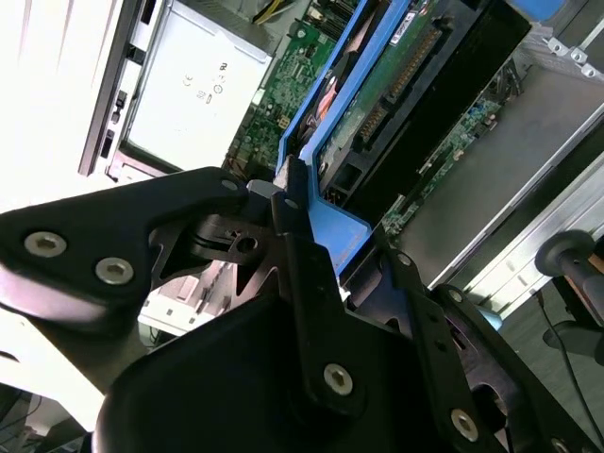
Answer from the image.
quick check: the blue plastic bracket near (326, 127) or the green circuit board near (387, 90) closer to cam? The green circuit board, it seems.
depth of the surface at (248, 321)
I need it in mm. 75 mm or so.
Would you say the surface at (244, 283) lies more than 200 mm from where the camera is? No.
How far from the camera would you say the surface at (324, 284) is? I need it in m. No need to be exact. It's 0.09 m away.
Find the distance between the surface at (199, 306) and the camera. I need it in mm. 585 mm from the camera.
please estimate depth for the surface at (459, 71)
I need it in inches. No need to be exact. It's roughly 4 in from the lens.
